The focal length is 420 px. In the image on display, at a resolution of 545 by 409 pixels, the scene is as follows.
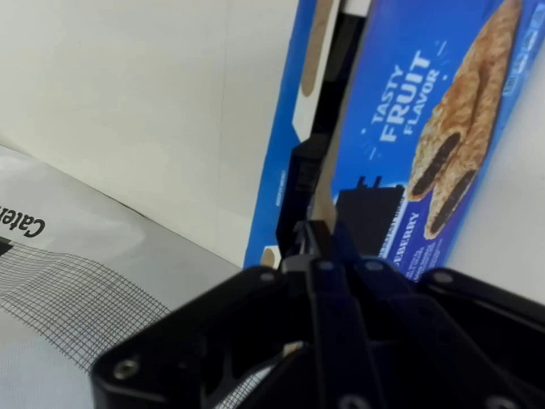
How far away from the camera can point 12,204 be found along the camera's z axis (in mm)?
431

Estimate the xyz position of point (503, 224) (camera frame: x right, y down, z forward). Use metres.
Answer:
(0.151, 0.013, 0.284)

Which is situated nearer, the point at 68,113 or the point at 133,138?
the point at 133,138

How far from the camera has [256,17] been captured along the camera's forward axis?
305 millimetres

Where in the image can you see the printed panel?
[386, 34]

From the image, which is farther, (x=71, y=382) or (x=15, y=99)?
(x=15, y=99)

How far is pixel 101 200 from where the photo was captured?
0.422m

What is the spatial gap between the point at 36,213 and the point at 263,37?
0.959 ft

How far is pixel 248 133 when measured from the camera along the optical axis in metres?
0.340

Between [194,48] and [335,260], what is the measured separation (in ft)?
0.851

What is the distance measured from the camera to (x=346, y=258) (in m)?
0.139

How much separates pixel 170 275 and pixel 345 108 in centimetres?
24.0

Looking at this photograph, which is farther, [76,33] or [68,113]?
[68,113]

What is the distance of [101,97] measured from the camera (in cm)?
39.2

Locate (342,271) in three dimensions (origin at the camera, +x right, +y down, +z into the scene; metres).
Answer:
(0.021, 0.020, 0.128)

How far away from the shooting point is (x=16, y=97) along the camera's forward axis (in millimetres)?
445

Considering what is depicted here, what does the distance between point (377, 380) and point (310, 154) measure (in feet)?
0.338

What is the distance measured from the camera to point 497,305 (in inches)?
4.34
